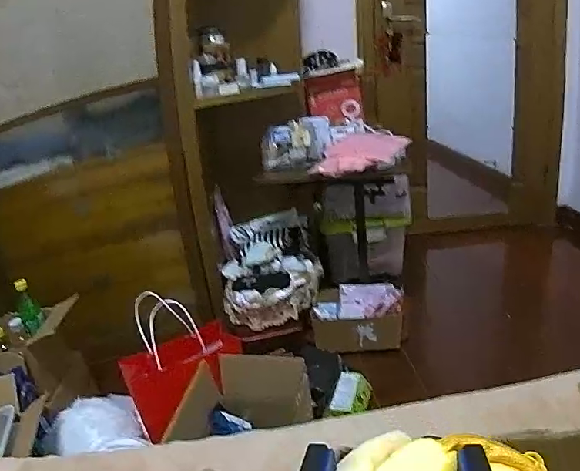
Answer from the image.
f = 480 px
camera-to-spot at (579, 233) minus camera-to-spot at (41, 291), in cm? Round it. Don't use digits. fifty-one centimetres
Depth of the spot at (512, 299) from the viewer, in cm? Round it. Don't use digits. one hundred forty-seven centimetres
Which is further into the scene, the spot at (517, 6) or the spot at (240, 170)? the spot at (517, 6)
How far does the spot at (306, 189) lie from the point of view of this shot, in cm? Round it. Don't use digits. one hundred fifty-three centimetres
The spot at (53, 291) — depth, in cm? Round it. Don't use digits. one hundred thirty-seven centimetres
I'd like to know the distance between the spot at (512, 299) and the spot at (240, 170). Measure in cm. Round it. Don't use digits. ninety-nine centimetres
